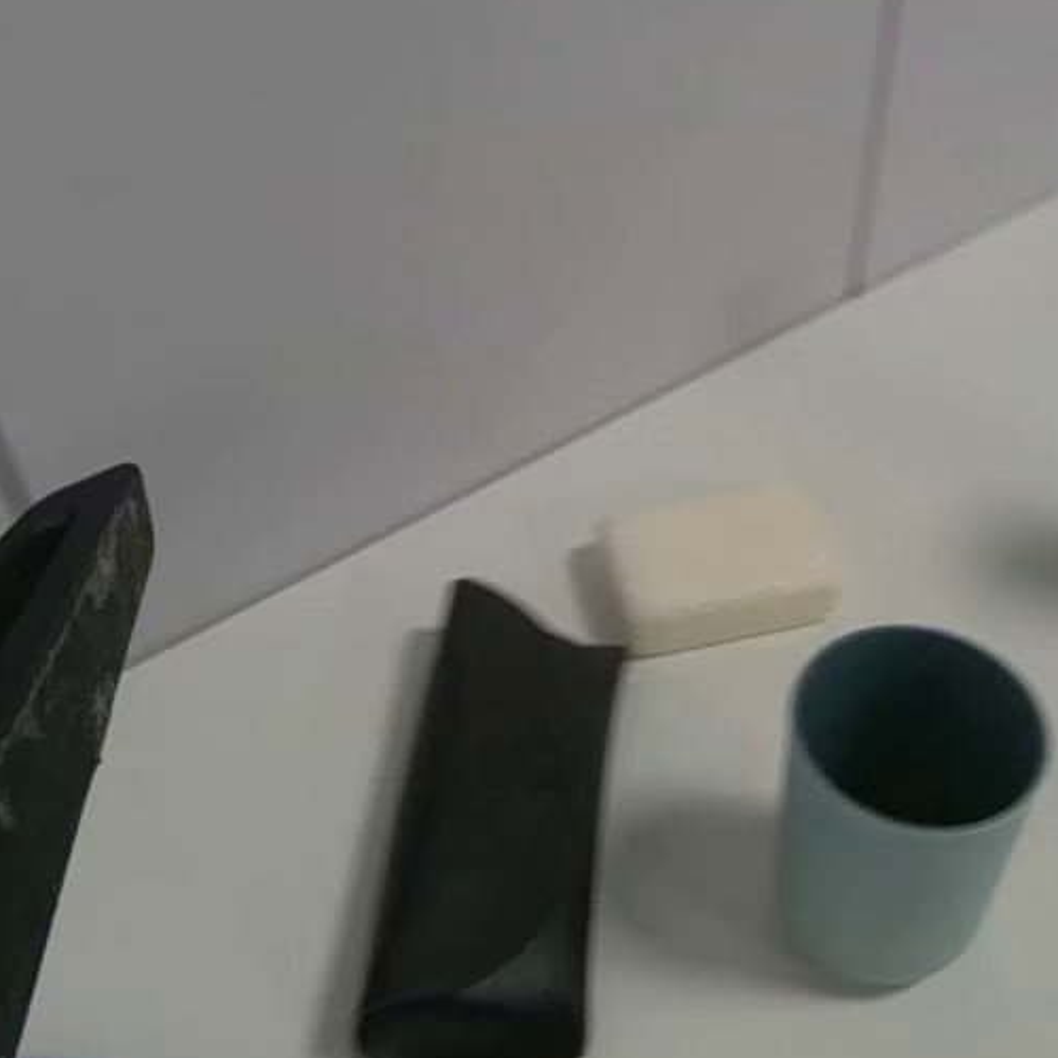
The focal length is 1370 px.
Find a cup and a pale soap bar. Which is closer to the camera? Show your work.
Cup: pixel (919, 728), depth ≈ 41.4 cm
Pale soap bar: pixel (720, 559), depth ≈ 54.0 cm
Compare the depths: 41.4 < 54.0
Closer to the camera: cup
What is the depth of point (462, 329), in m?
0.555
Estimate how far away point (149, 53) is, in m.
0.414
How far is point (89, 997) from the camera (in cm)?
45.8
